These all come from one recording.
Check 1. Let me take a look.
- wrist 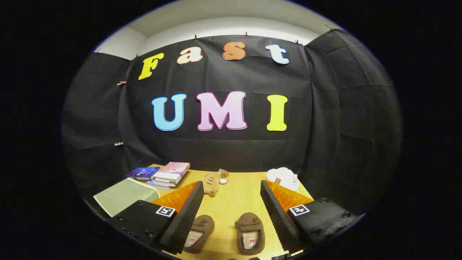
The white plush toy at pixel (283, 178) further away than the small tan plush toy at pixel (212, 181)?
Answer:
nope
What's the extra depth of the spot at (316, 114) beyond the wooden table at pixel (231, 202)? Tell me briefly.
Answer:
31.6 cm, approximately.
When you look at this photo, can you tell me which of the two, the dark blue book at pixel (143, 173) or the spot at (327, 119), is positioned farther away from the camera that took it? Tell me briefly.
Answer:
the spot at (327, 119)
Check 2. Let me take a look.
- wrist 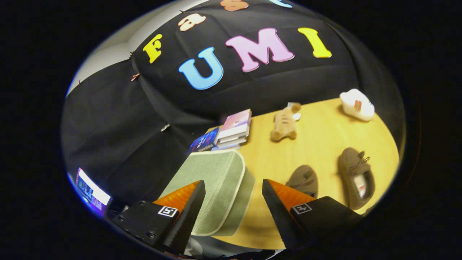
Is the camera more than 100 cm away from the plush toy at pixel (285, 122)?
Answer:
nope
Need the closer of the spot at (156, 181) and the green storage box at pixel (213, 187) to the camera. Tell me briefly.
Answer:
The green storage box at pixel (213, 187), by the look of it.
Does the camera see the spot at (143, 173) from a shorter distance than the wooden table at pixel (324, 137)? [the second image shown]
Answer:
nope
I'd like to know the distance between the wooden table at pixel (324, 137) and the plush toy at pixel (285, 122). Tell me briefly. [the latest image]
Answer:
Looks like 19.0 cm.
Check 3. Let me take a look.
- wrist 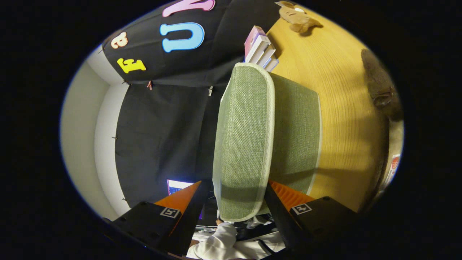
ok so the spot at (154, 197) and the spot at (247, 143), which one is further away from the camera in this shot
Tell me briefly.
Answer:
the spot at (154, 197)
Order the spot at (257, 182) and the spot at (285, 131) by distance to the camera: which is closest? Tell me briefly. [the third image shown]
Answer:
Pretty sure it's the spot at (257, 182).
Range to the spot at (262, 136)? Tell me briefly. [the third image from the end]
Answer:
About 83.0 cm.
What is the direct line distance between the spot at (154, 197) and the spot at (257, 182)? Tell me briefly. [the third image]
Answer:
~129.3 cm
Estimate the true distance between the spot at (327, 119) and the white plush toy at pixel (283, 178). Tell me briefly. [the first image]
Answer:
The distance is about 65.0 cm.
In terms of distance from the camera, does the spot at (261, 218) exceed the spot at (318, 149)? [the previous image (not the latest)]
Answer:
nope
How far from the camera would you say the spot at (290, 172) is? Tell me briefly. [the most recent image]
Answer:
The camera is 16.9 cm from the spot at (290, 172).
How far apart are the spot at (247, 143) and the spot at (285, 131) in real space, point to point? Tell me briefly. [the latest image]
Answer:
7.8 cm or so.
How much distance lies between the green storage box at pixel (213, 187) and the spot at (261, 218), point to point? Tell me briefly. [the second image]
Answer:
It's about 18.1 cm.
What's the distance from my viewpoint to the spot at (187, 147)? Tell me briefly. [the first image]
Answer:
Close to 86.6 cm.
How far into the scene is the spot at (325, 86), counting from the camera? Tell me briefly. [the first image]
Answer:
It's roughly 64.5 cm from the lens.
